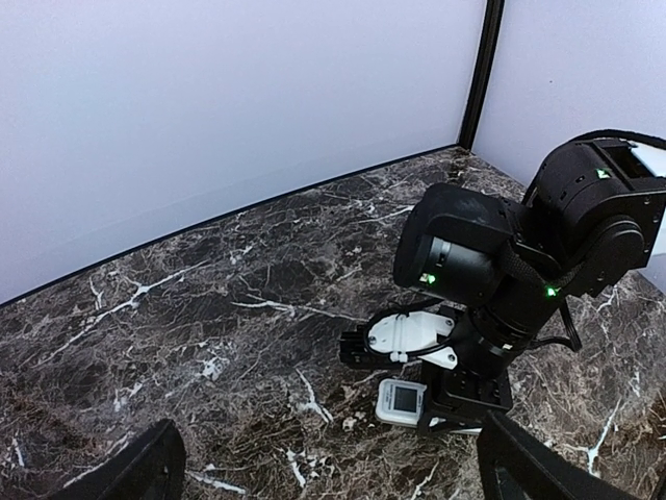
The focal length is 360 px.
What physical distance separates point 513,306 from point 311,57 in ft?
1.565

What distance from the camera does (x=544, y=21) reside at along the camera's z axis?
555mm

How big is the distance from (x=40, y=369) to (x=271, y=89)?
51.4cm

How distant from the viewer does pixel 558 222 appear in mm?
178

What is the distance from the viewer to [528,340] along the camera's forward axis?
0.225m

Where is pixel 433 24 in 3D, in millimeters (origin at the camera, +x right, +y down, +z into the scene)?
(218, -451, 591)

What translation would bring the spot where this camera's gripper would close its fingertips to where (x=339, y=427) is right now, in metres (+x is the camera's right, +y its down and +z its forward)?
(0.013, 0.121, 0.233)

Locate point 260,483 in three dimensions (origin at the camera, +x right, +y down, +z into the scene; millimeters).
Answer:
(-59, 215, 279)

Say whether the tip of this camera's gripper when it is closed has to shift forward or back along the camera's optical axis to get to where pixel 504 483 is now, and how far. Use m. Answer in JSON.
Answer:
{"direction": "back", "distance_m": 0.017}

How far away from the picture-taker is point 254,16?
0.420 m

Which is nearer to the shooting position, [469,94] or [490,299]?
[490,299]

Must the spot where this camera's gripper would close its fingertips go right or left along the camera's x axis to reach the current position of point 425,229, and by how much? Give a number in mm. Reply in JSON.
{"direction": "right", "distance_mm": 54}

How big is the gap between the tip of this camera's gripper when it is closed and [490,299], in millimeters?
175

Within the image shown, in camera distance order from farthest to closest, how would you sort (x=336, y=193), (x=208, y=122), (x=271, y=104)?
(x=336, y=193) > (x=271, y=104) > (x=208, y=122)

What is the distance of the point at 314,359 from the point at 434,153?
573mm

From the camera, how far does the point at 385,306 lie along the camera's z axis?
0.442 m

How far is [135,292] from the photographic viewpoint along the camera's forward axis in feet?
1.442

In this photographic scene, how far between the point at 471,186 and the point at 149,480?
71.4 centimetres

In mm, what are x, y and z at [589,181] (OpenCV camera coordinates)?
(148, -39, 158)

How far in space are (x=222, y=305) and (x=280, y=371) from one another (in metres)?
0.118

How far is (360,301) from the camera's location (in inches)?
17.60

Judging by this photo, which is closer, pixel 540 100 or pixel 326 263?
pixel 326 263

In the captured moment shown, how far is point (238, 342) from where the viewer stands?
39.5 cm

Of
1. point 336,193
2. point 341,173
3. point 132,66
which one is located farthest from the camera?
point 341,173

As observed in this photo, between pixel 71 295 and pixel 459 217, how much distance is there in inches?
19.94

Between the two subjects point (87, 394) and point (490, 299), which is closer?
point (490, 299)

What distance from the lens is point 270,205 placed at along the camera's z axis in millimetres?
591
